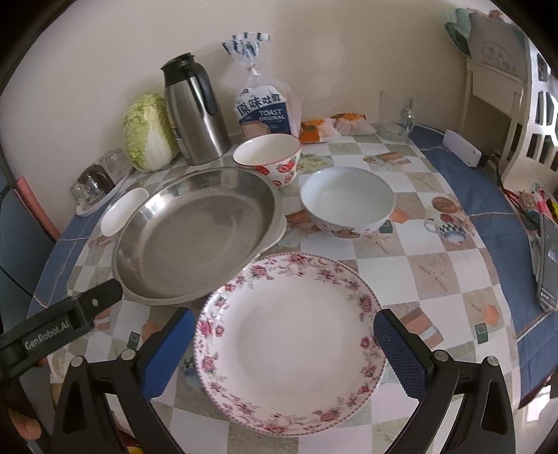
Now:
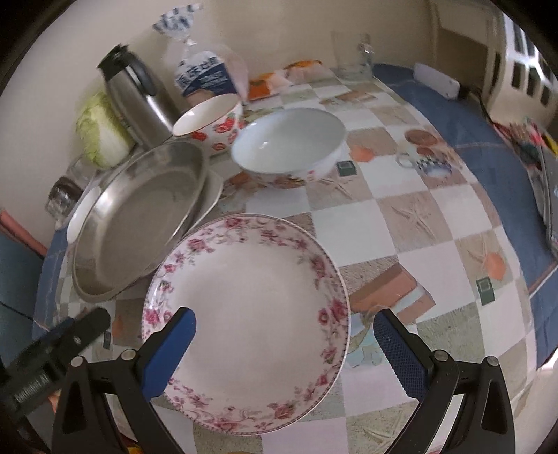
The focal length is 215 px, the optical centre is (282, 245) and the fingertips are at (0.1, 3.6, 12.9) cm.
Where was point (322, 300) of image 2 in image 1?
[365, 330]
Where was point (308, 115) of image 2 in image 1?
[364, 176]
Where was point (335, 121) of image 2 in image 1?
[386, 187]
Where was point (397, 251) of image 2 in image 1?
[419, 298]
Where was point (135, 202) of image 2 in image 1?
[187, 213]
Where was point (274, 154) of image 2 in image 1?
[331, 204]
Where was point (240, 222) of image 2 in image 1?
[303, 259]
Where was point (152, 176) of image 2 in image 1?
[210, 195]
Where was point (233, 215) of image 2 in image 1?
[297, 252]
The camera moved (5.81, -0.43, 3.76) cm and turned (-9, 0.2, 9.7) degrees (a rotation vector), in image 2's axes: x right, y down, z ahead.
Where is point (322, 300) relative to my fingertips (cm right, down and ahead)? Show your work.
Same point in image 1: (365, 330)
Lens distortion: too large to triangulate
Depth ~ 15.3 cm
Right of the camera ~ 3.0 cm
Down from the camera ~ 4.0 cm
Offset = (right, down, depth) - fingertips = (3.0, 4.0, 15.3) - (0.1, 3.6, 12.9) = (2.9, 0.4, 2.4) cm
Is that point where the fingertips would close? no
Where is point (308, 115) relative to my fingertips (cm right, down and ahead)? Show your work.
Same point in image 1: (364, 176)
Lens distortion: too large to triangulate
Depth ~ 20.9 cm
Right of the camera ~ 2.9 cm
Down from the camera ~ -14.7 cm
Offset = (right, down, depth) - fingertips = (2.9, -14.7, 20.9) - (0.1, 3.6, 12.9) = (2.8, -18.3, 8.0) cm
Is that point where the fingertips would close? no
